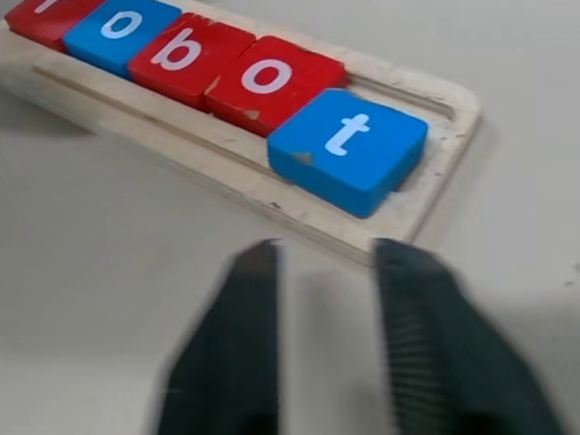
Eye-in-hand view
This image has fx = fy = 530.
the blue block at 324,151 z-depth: 13 centimeters
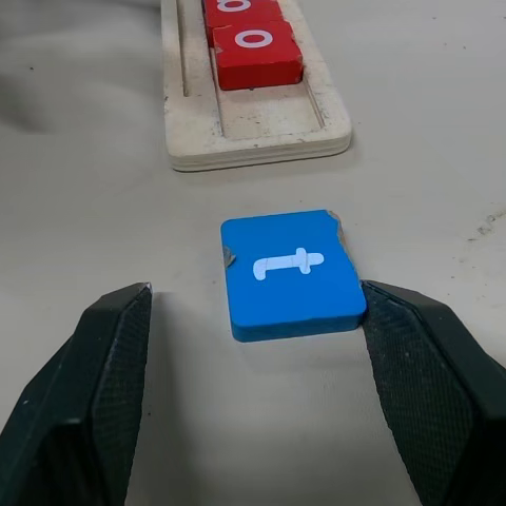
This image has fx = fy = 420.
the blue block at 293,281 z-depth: 10 centimeters
